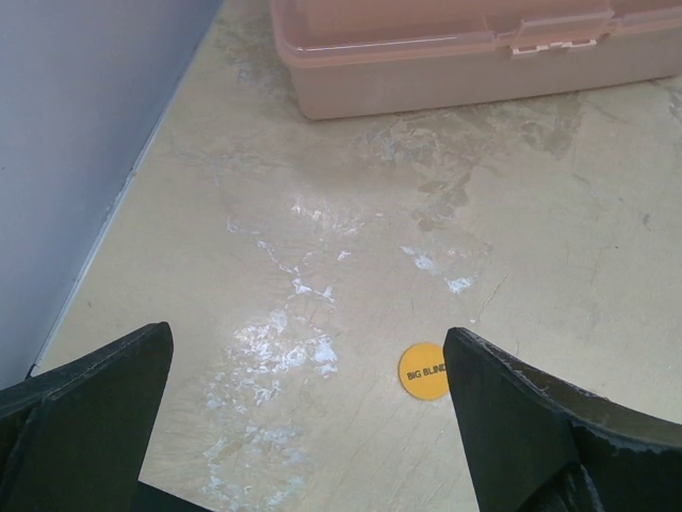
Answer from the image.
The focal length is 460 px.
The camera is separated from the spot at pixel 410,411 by 0.392 m.
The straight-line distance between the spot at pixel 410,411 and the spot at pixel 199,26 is 0.442 m.
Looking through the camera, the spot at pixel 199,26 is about 0.486 m away.
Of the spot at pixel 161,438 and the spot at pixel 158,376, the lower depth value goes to the spot at pixel 158,376.
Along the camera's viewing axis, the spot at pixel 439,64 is 0.377 m out.
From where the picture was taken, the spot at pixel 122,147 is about 0.440 m away.
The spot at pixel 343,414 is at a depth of 0.390 m.
